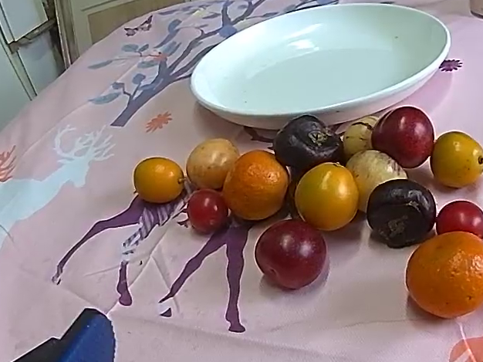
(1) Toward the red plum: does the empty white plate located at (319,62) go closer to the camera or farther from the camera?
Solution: closer
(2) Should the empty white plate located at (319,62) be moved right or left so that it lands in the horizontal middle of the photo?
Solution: left
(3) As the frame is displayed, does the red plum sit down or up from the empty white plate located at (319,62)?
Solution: down
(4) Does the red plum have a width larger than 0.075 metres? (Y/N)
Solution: N
